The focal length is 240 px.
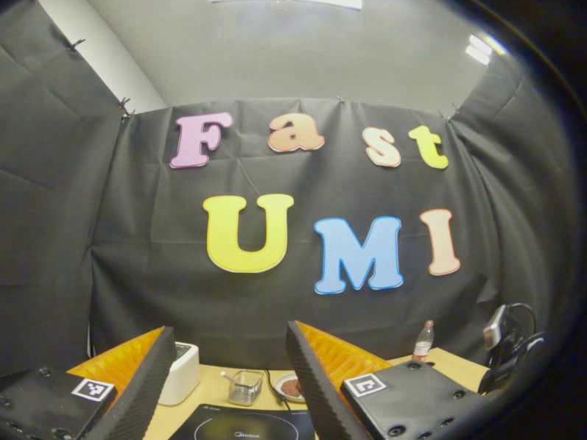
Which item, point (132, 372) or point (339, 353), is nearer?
point (132, 372)

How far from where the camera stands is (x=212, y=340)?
2.461ft

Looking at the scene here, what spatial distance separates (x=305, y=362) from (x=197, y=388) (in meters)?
0.75

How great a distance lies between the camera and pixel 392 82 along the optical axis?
2211 millimetres

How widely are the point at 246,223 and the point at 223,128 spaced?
0.58m

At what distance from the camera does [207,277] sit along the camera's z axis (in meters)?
0.81

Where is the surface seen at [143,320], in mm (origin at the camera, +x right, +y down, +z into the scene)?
(-573, 474, 723)

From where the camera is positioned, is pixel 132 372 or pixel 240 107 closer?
pixel 132 372

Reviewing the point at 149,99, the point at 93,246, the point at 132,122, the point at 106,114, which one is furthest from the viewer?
the point at 149,99

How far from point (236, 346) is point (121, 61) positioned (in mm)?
2811

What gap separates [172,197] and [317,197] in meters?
0.61

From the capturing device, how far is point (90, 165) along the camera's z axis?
731 mm

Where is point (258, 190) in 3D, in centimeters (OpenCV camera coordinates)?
(-13.8, -13.8, 94.7)

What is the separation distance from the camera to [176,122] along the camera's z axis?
1.06m

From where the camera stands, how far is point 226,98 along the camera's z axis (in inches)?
100.25

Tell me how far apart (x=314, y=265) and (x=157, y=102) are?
2.78m

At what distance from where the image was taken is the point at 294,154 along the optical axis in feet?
3.35

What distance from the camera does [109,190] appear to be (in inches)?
32.19

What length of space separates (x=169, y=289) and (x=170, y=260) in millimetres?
134

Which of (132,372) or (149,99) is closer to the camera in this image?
(132,372)

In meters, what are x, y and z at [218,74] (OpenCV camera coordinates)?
(-0.705, -1.909, 2.119)

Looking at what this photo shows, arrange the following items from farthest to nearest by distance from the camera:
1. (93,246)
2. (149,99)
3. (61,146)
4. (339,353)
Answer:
(149,99) > (93,246) > (61,146) > (339,353)

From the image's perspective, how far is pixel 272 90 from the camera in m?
2.46
